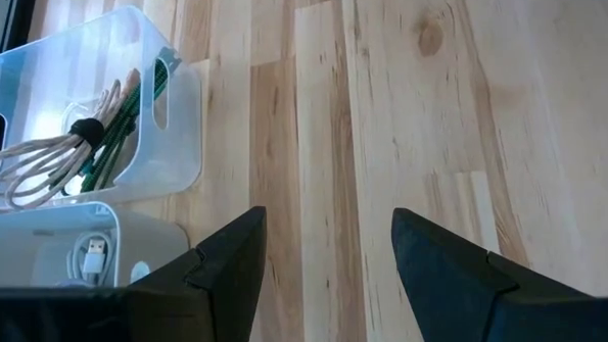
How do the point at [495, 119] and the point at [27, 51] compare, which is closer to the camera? the point at [495, 119]
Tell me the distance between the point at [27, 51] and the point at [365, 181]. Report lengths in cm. approximately 32.2 cm
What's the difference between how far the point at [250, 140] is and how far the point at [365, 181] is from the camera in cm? approximately 3.8 cm
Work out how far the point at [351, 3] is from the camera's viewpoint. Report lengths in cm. approximately 28.7 cm
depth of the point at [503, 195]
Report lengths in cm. approximately 21.7 cm
